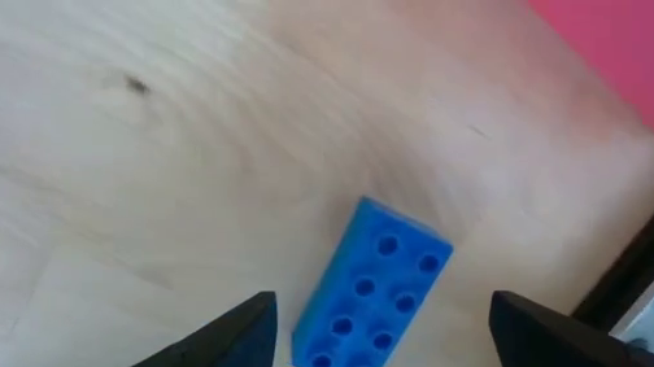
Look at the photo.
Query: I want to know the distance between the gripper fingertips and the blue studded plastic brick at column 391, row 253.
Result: Approximately 1.5 inches
